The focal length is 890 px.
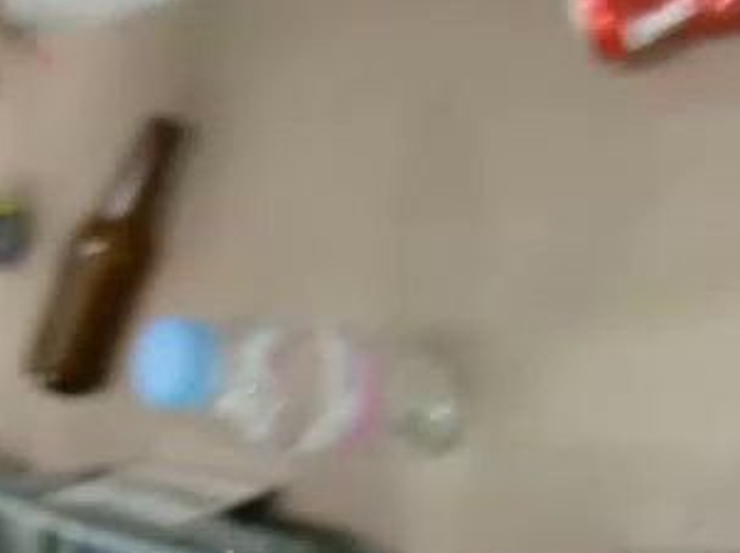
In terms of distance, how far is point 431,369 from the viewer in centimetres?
42.8

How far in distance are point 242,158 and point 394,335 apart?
0.17 meters

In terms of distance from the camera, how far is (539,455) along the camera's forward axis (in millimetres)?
403

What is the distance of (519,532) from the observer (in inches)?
15.80

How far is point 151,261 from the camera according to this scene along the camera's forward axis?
59.9 centimetres

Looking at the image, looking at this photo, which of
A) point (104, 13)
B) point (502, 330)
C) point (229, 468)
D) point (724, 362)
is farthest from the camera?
point (104, 13)

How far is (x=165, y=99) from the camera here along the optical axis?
625 millimetres

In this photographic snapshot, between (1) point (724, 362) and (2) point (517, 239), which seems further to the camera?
(2) point (517, 239)

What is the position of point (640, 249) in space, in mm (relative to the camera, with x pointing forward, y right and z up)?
(391, 122, 13)

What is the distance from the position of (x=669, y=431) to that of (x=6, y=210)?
0.54 m

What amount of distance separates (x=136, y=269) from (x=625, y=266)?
33.6 cm

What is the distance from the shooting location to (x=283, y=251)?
52.5cm

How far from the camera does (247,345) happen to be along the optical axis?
0.34m

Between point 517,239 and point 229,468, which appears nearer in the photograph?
point 517,239

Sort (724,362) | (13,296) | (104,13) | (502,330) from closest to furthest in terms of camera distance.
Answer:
(724,362) < (502,330) < (13,296) < (104,13)

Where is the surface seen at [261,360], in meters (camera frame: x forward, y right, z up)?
(0.335, -0.041, -0.031)

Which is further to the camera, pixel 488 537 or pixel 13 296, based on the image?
pixel 13 296

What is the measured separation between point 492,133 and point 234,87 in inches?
8.14

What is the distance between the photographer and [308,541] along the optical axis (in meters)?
0.47

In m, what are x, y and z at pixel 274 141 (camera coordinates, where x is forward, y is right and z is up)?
(0.547, -0.060, 0.084)

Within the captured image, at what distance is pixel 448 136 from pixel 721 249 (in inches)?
6.37

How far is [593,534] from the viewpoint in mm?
379

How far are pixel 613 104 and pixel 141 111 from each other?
36.7cm
